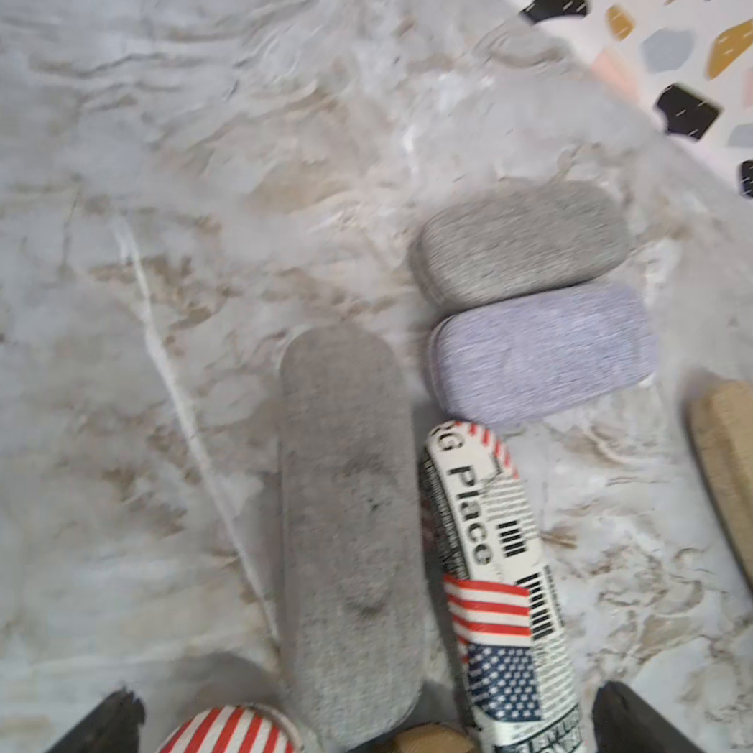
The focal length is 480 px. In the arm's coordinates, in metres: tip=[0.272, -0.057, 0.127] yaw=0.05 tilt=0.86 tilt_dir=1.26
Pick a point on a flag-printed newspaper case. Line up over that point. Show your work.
Flag-printed newspaper case: pixel (489, 548)
Where the gripper would land: (257, 659)
Gap right in the image ≈ 0.090 m
Gap up in the image ≈ 0.042 m
Image right, in the arm's axes = (cos(yaw), sin(yaw)) = (cos(0.05), sin(0.05)) = (0.999, 0.050)
Image up, in the arm's axes = (-sin(yaw), cos(yaw)) = (-0.050, 0.999)
Move = gap right × image right + gap up × image up = 0.090 × (0.999, 0.050) + 0.042 × (-0.050, 0.999) = (0.088, 0.046) m
Goal = tip + move = (0.272, -0.057) + (0.088, 0.046) = (0.360, -0.011) m
Distance to move = √(0.088² + 0.046²) = 0.099 m
Already lined up (within 0.02 m)? 0.099 ≥ 0.02, so no
